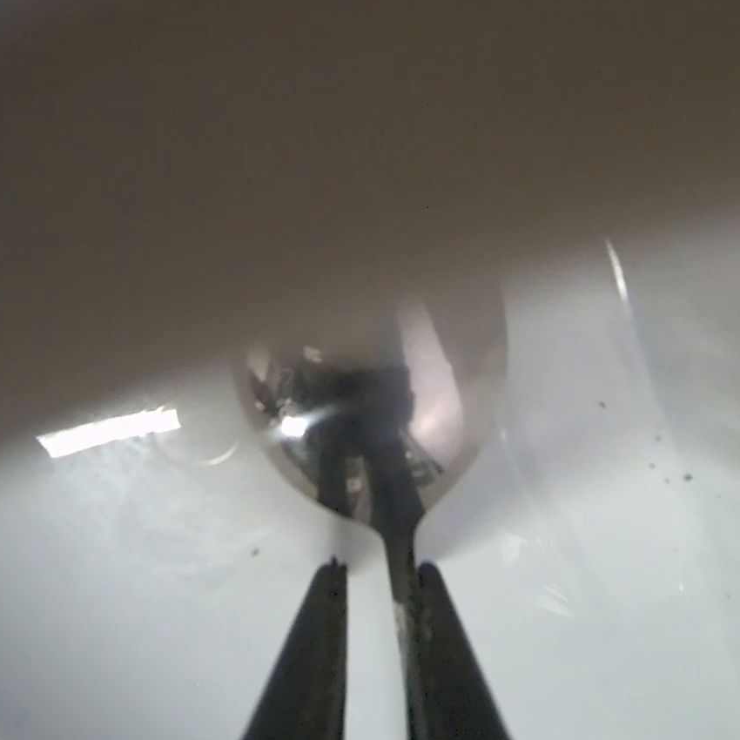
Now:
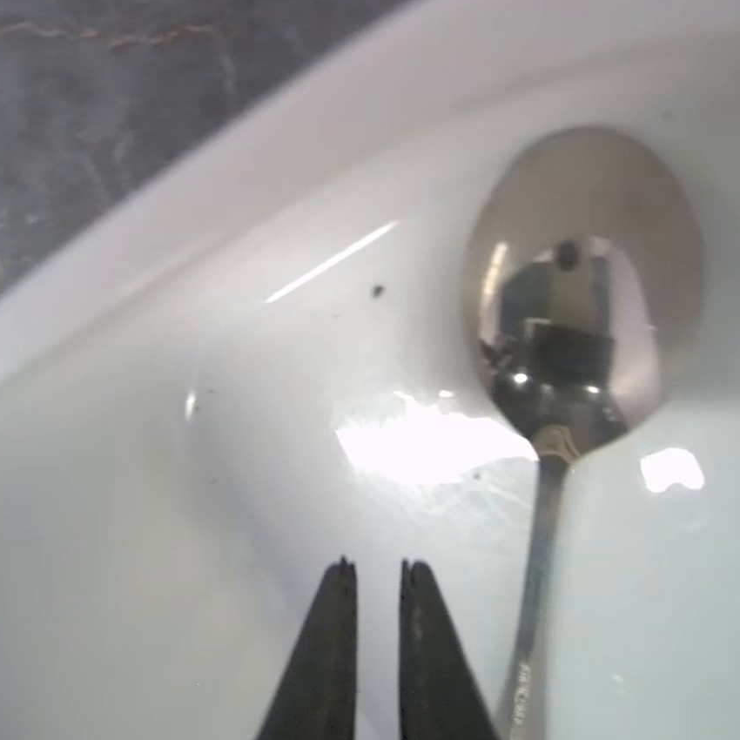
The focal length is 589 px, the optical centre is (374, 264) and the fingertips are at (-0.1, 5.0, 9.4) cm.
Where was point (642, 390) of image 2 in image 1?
[447, 429]
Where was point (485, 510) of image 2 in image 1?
[277, 578]
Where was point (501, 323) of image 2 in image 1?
[274, 358]
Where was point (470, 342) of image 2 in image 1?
[239, 380]
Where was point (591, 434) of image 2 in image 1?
[404, 481]
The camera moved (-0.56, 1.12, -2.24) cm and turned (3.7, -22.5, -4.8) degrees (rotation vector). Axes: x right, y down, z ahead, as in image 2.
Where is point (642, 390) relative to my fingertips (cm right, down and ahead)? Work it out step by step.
Match in image 1: (447, 429)
Lens distortion: small
With the camera's turn undone = (447, 429) rotated by (-3.7, 22.5, 4.8) degrees = (693, 514)
Disparity in y = 514 - 390 = 124 px
Pixels from centre = 514 - 264 = 250 px
Depth = (focal length × move down - pixels from centre × move ahead) / disparity = (589 × 1.12 - 250 × (-2.24)) / 124 = (659.68 - (-560)) / 124 = 1219.68 / 124 = 9.8 cm
Right of the camera = (x - centre x) × depth / focal length = (642 - 374) × 9.8 / 589 = 4.5 cm
Down from the camera = (y - centre y) × depth / focal length = (390 - 264) × 9.8 / 589 = 2.1 cm
Offset = (right, down, depth) - fingertips = (4.5, 2.1, 9.8) - (-0.1, 5.0, 9.4) = (4.6, -2.9, 0.4) cm
Would the fingertips close on that exact spot? no
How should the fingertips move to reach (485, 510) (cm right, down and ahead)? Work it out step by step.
Match in image 1: (277, 578)
Lens distortion: small
With the camera's turn undone = (277, 578) rotated by (-3.7, 22.5, 4.8) degrees = (483, 631)
Disparity in y = 631 - 510 = 121 px
Pixels from centre = 631 - 264 = 367 px
Depth = (focal length × move down - pixels from centre × move ahead) / disparity = (589 × 1.12 - 367 × (-2.24)) / 121 = (659.68 - (-822.08)) / 121 = 1481.76 / 121 = 12.2 cm
Right of the camera ≈ 2.3 cm
Down from the camera ≈ 4.8 cm
Offset = (right, down, depth) - fingertips = (2.3, 4.8, 12.2) - (-0.1, 5.0, 9.4) = (2.4, -0.2, 2.8) cm
Would the fingertips close on that exact spot? no
